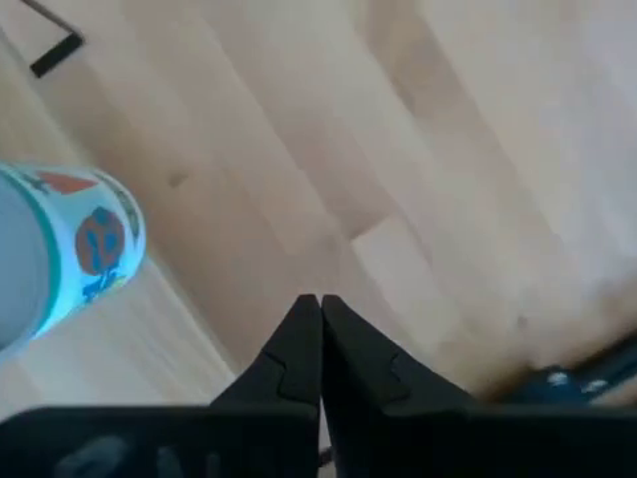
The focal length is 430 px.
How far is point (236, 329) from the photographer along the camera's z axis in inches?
14.21

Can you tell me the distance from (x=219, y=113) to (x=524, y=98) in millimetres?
239

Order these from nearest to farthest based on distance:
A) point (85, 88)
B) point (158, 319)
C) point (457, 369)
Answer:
point (158, 319) → point (85, 88) → point (457, 369)

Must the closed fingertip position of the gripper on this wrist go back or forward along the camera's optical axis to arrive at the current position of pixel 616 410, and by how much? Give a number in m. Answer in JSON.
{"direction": "back", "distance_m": 0.072}

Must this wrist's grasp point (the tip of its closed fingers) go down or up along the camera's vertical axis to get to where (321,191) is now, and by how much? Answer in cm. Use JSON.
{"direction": "up", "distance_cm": 5.6}

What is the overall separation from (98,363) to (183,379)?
44mm

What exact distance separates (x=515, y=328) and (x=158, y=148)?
32.9 centimetres

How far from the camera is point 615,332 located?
0.37 m

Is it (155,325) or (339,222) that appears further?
(339,222)

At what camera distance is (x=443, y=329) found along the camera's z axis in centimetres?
36.8

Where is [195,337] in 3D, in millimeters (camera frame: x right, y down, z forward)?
(-61, 48, 208)

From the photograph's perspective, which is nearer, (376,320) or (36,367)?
(36,367)

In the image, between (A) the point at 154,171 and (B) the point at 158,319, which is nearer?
(B) the point at 158,319

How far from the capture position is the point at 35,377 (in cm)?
20.8

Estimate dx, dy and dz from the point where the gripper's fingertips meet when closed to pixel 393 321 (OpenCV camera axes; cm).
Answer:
(5.9, 5.1, 25.6)

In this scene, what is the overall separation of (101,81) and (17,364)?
227mm

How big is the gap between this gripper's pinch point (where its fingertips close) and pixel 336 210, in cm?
24.6

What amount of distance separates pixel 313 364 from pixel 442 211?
0.31 m

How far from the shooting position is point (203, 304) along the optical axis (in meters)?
0.36

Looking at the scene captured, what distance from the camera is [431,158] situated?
34.9cm

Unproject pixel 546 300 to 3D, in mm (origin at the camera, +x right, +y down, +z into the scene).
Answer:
(186, 51, 368)

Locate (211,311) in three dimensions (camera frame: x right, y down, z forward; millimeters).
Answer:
(-90, 61, 358)

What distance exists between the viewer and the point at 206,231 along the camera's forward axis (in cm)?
34.9

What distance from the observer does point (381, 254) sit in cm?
35.7

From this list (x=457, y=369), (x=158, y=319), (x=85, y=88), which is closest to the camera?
(x=158, y=319)

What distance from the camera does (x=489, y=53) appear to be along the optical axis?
0.34 m

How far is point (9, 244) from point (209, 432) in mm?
119
